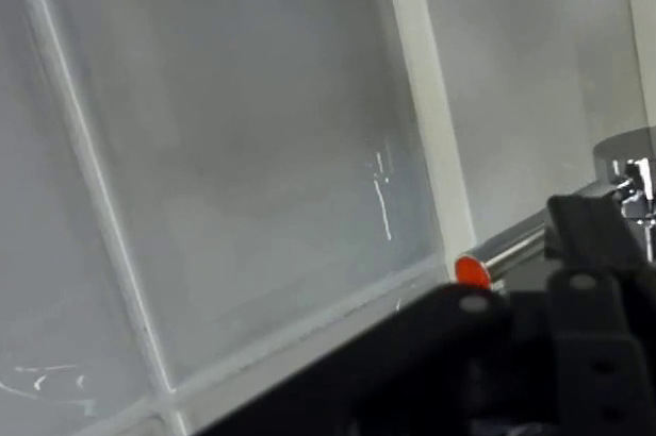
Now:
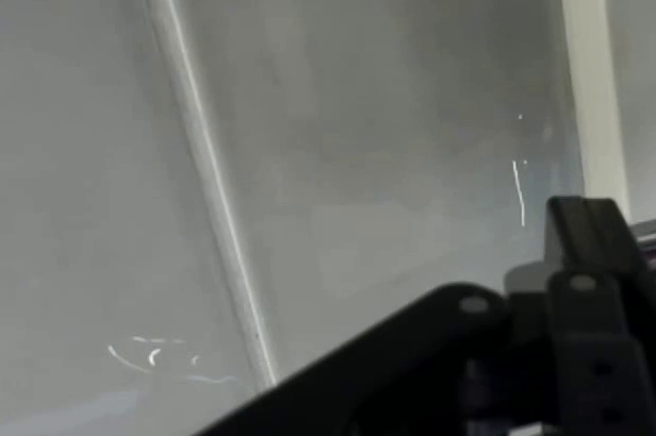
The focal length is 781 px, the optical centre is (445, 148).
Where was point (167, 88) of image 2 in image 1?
[53, 114]
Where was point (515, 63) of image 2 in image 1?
[364, 85]
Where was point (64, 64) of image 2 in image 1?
out of view
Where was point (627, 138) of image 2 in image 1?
[464, 145]
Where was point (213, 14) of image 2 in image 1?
[92, 48]
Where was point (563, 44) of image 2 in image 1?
[404, 68]
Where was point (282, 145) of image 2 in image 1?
[160, 161]
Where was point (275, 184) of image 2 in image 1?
[155, 196]
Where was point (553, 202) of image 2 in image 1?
on the gripper
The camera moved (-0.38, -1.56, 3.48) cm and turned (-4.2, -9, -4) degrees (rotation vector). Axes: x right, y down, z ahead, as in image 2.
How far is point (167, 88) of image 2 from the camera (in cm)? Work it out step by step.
Same point in image 1: (53, 114)
Lens distortion: small
With the camera's turn undone = (53, 114) rotated by (4.2, 9, 4) degrees = (199, 38)
Parallax in y = 38 - 88 = -50 px
Pixels from centre = 38 - 148 = -110 px
Depth = (focal length * move down - pixels from centre * move ahead) / parallax = (781 * (-1.56) - (-110) * 3.48) / (-50) = (-1218.36 - (-382.8)) / (-50) = -835.56 / (-50) = 16.7 cm
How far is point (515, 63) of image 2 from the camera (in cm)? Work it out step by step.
Same point in image 1: (364, 85)
Lens distortion: small
With the camera's turn undone = (364, 85) rotated by (4.2, 9, 4) degrees = (493, 26)
Parallax in y = 26 - 63 = -37 px
Pixels from centre = 26 - 148 = -122 px
Depth = (focal length * move down - pixels from centre * move ahead) / parallax = (781 * (-1.56) - (-122) * 3.48) / (-37) = (-1218.36 - (-424.56)) / (-37) = -793.8 / (-37) = 21.5 cm
